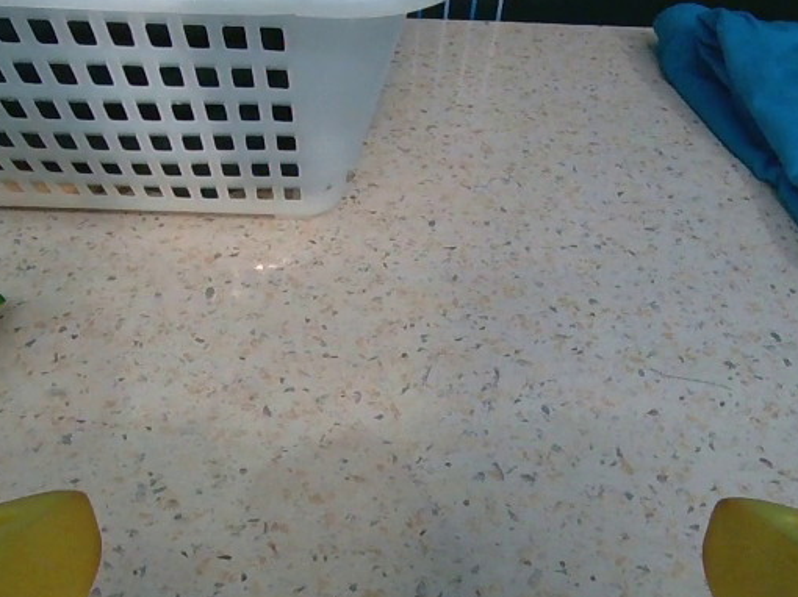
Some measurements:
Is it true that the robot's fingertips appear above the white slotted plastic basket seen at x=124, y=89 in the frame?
no
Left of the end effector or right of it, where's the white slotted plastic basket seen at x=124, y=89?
left
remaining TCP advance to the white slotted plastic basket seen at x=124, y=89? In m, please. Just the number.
0.125
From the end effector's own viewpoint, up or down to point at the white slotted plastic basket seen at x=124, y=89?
up
